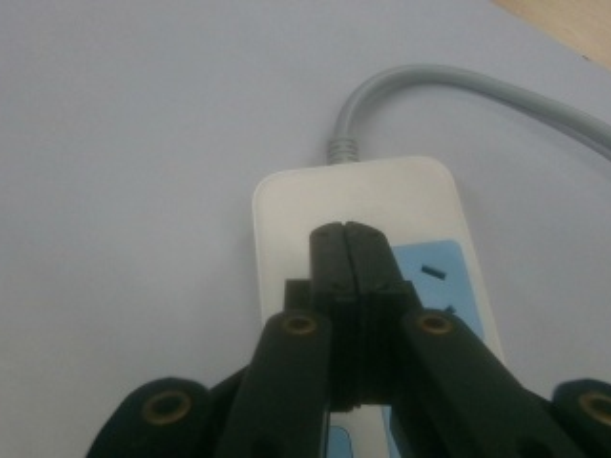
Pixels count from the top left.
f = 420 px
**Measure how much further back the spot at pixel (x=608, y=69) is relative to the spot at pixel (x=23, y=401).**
0.053 m, approximately.

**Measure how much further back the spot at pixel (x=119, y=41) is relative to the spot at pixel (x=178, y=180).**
0.029 m, approximately.

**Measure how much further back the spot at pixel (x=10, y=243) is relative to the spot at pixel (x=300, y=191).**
0.025 m, approximately.

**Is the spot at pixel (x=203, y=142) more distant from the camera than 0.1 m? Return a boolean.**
true

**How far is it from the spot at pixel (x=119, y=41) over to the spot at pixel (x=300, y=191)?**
I get 0.138 m.

